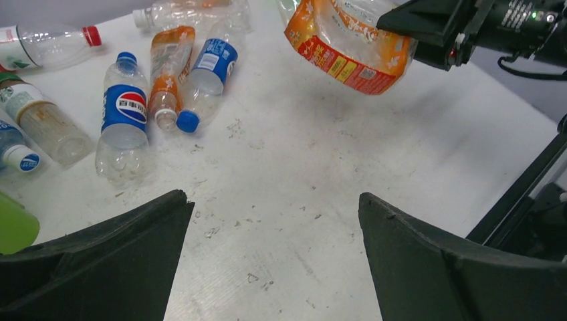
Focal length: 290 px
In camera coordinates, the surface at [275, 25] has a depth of 23.8 in.
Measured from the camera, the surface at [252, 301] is 13.8 in away.
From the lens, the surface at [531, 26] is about 10.7 in away.
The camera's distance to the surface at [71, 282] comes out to 2.7 in.
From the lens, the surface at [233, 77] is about 20.5 in away.
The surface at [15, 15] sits 18.5 in from the camera.
